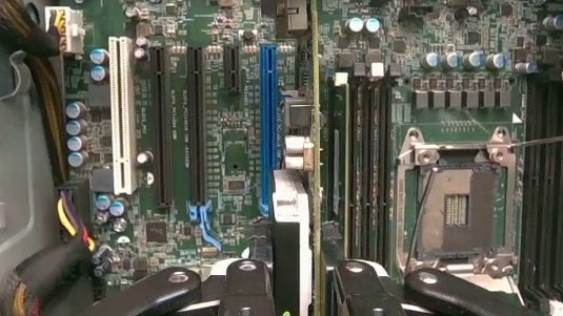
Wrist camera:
> Give me the width of the square empty processor socket @ (454, 211), please.
(A) 2.7 inches
(B) 1.8 inches
(B)
> Camera-to-square empty processor socket @ (454, 211) range?
(A) 10.0 inches
(B) 5.6 inches
(C) 18.0 inches
(A)
> Please compute the straight-line distance between the square empty processor socket @ (454, 211) and the gpu @ (292, 239).
(A) 13.3 inches
(B) 26.5 inches
(C) 6.7 inches
(D) 52.7 inches
(C)
